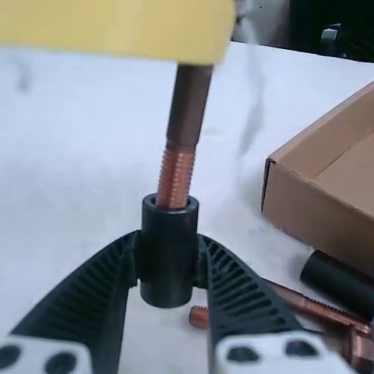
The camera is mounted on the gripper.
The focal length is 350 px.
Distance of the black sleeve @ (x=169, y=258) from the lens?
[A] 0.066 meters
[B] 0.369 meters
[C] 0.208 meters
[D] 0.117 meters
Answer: D
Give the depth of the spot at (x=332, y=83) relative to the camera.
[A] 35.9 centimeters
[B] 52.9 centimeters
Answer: A
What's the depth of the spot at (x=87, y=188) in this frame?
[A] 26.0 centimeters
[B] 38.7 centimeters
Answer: A
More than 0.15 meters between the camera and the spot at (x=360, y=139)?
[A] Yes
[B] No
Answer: A
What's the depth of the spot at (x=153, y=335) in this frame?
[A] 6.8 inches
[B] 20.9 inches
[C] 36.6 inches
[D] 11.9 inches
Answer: A
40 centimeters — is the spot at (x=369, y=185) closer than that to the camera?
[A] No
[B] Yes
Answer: B
